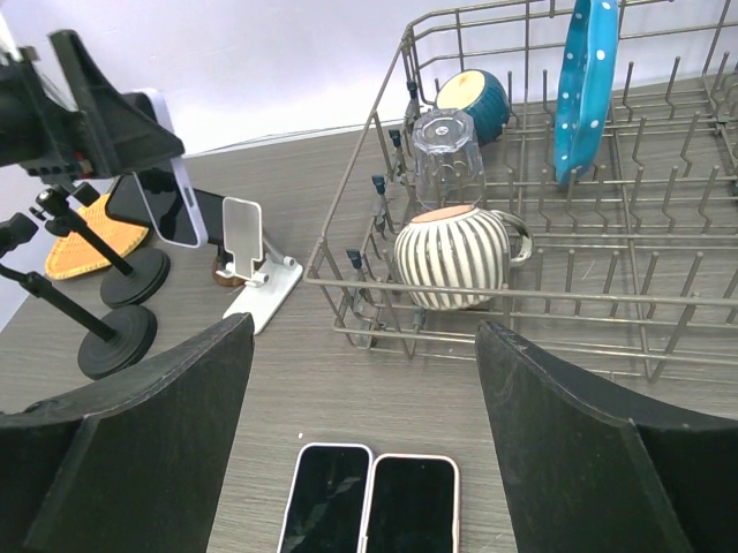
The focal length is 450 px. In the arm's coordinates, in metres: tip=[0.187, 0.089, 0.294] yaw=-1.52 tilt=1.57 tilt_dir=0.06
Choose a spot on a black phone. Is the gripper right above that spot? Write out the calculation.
Black phone: at (324, 513)
Where the gripper would land: (480, 515)
Gap right in the picture ≈ -0.128 m
Gap up in the picture ≈ 0.006 m
Picture right, in the arm's axes = (cos(yaw), sin(yaw)) = (cos(-1.52), sin(-1.52)) = (0.051, -0.999)
Picture up, in the arm's axes = (-sin(yaw), cos(yaw)) = (0.999, 0.051)
Move = gap right × picture right + gap up × picture up = -0.128 × (0.051, -0.999) + 0.006 × (0.999, 0.051) = (-0.001, 0.128) m
Goal = tip + move = (0.187, 0.089) + (-0.001, 0.128) = (0.186, 0.217) m
Length of the move = √((-0.001)² + 0.128²) = 0.128 m
Lined up (within 0.02 m)? 0.128 ≥ 0.02, so no
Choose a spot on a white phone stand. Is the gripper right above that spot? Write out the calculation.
White phone stand: at (249, 254)
Where the gripper would land: (480, 515)
Gap right in the picture ≈ -0.214 m
Gap up in the picture ≈ 0.270 m
Picture right, in the arm's axes = (cos(yaw), sin(yaw)) = (cos(-1.52), sin(-1.52)) = (0.051, -0.999)
Picture up, in the arm's axes = (-sin(yaw), cos(yaw)) = (0.999, 0.051)
Move = gap right × picture right + gap up × picture up = -0.214 × (0.051, -0.999) + 0.270 × (0.999, 0.051) = (0.259, 0.228) m
Goal = tip + move = (0.187, 0.089) + (0.259, 0.228) = (0.446, 0.317) m
Length of the move = √(0.259² + 0.228²) = 0.345 m
Lined up (within 0.02 m)? 0.345 ≥ 0.02, so no
